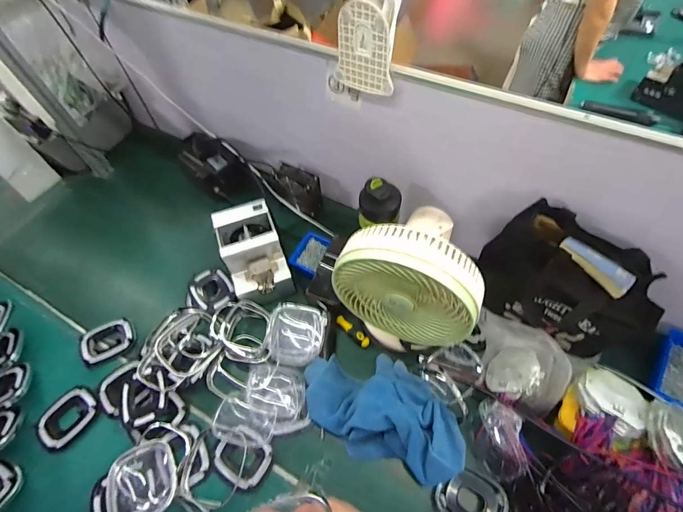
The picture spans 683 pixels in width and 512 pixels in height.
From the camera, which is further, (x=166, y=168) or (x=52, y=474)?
(x=166, y=168)

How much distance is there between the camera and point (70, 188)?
1.04m

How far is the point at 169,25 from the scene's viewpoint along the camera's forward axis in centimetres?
93.3

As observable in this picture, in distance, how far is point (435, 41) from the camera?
62.06 inches

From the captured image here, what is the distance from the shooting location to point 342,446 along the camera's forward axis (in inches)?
25.43

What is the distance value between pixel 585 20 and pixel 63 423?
5.516 feet

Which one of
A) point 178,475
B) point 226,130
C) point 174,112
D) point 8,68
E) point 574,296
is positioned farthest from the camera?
point 226,130

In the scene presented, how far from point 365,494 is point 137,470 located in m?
0.41

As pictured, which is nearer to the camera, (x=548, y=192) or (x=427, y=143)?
(x=548, y=192)

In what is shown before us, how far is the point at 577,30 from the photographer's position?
3.544 feet

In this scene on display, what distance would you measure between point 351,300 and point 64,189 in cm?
99.0

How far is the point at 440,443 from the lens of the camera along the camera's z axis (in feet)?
1.97

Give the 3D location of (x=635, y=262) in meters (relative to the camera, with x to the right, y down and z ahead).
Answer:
(0.486, 0.011, 0.574)

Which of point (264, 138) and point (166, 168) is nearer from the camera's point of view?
point (166, 168)

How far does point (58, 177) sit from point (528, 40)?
1.58 m

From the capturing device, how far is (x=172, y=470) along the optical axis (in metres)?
0.60

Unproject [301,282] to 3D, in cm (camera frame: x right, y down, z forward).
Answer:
(-9.4, 6.2, 82.6)

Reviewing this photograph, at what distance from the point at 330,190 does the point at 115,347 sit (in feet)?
2.01

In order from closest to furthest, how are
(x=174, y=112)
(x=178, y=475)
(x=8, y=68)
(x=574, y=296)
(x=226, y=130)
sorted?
(x=574, y=296) → (x=178, y=475) → (x=8, y=68) → (x=174, y=112) → (x=226, y=130)

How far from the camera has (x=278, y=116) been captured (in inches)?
52.58

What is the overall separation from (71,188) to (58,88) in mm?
275

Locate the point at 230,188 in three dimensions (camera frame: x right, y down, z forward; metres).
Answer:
(-0.319, -0.194, 1.002)

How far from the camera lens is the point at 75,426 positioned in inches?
26.98
